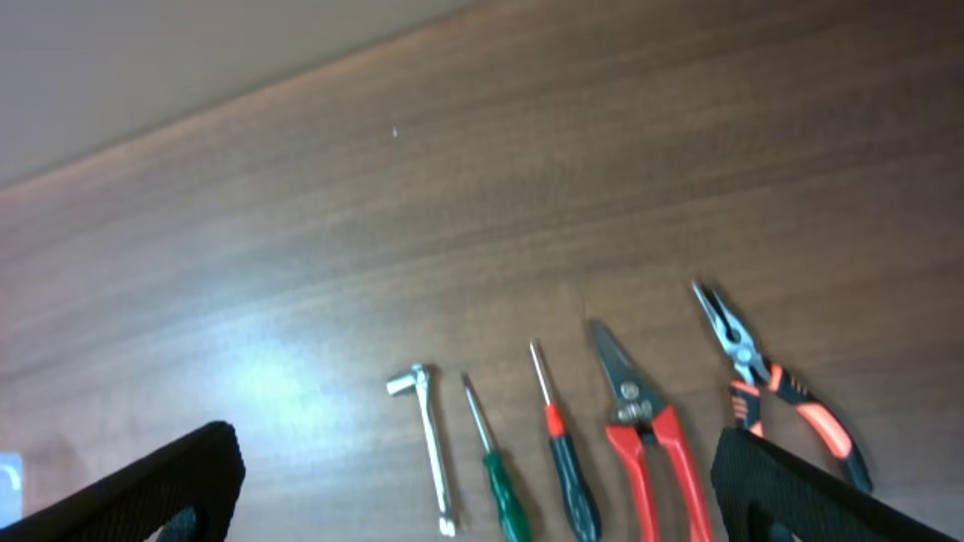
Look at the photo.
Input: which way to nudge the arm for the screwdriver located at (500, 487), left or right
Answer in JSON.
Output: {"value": "right"}
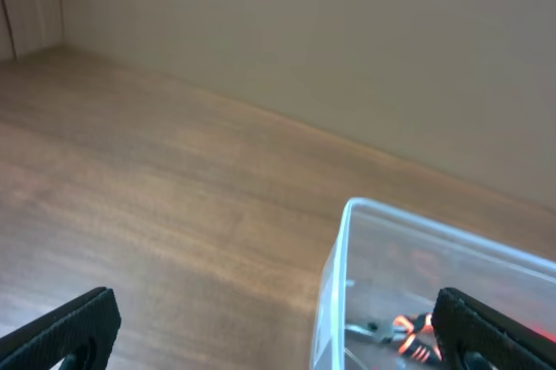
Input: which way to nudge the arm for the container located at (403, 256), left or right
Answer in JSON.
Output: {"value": "right"}
